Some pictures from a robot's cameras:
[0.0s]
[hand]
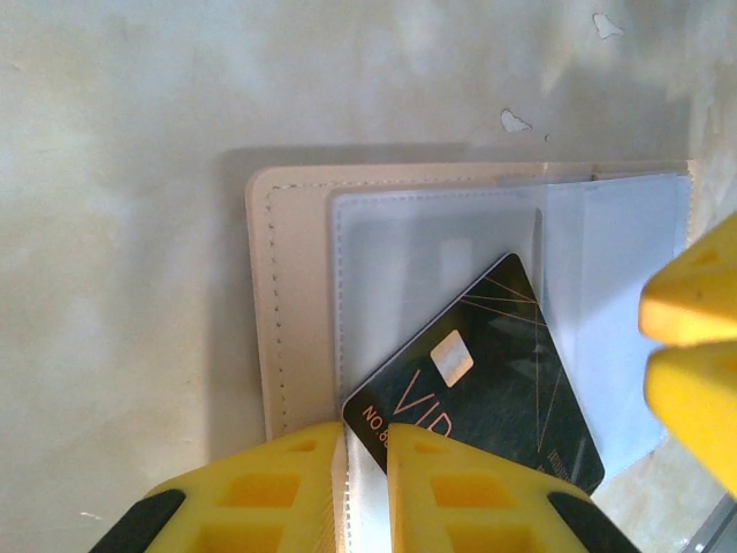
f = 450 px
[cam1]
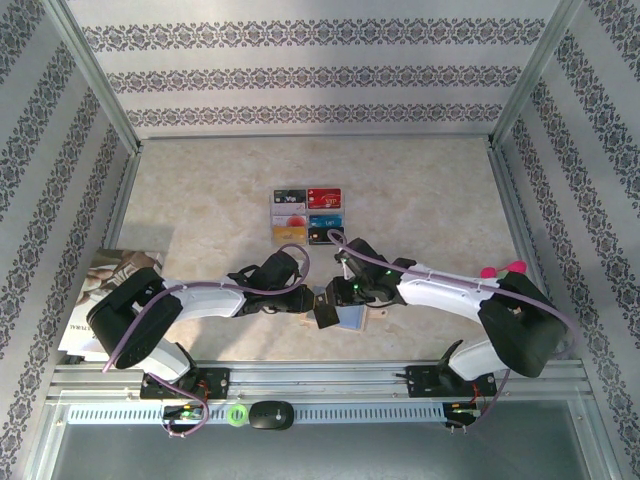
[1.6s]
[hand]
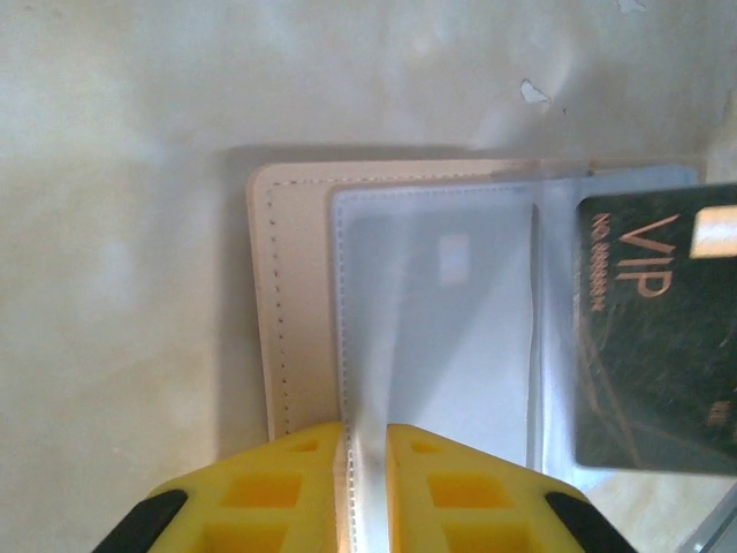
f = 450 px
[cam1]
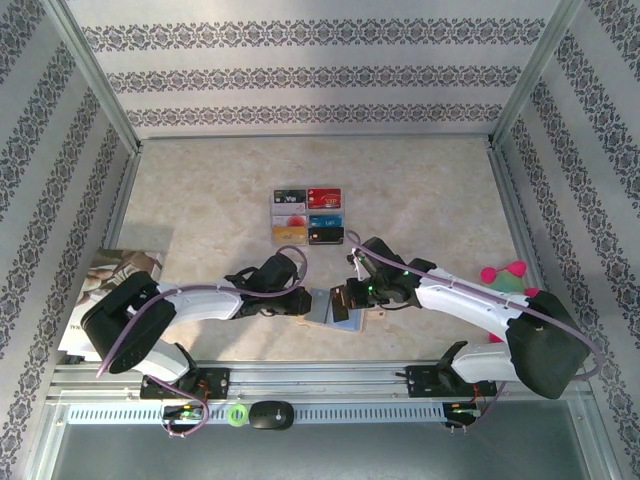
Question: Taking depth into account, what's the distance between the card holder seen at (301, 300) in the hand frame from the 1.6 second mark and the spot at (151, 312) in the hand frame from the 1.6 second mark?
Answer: 3 centimetres.

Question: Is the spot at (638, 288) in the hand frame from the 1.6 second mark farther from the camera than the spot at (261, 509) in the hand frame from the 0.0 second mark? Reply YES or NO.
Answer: YES.

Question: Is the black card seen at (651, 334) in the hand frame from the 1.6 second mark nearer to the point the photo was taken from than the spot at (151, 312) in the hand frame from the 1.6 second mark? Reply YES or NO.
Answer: NO.

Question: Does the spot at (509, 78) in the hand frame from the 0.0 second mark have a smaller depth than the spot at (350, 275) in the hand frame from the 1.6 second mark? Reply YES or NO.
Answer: NO.

